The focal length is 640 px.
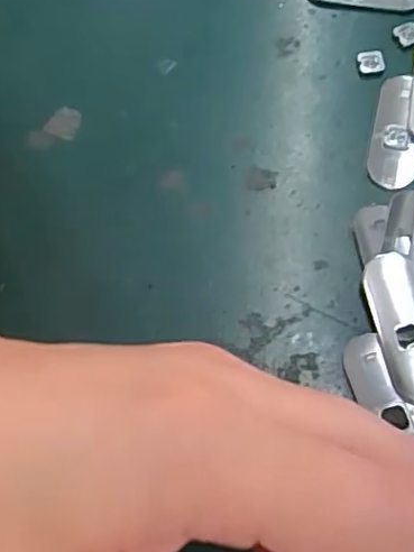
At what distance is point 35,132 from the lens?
254mm

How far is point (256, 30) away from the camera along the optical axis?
26.7cm

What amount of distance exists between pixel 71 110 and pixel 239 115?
0.068 metres

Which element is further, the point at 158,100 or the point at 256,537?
the point at 158,100

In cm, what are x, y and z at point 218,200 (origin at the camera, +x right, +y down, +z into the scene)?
(0.4, -2.8, 23.7)

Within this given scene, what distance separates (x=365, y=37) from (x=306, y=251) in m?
0.098

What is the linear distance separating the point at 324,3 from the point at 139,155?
10.4cm

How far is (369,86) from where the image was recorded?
253mm

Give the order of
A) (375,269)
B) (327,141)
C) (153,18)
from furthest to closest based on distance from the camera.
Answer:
(153,18)
(327,141)
(375,269)

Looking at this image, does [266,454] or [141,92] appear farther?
[141,92]

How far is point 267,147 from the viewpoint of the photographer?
0.246 meters

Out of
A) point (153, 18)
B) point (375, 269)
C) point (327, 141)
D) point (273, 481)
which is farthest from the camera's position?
point (153, 18)

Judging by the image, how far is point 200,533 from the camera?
10.5 centimetres

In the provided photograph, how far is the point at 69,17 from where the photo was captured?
27.8 cm

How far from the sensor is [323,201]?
237mm

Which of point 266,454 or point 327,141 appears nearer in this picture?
point 266,454

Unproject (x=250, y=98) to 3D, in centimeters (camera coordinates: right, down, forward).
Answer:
(1.8, -7.1, 25.4)

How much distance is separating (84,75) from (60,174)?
48mm

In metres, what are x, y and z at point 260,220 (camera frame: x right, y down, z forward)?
(0.020, -0.021, 0.235)

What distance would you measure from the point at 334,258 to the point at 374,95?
2.86 inches

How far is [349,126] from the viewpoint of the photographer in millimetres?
248

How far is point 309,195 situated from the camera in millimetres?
238

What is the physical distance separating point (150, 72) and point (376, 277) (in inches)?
4.97
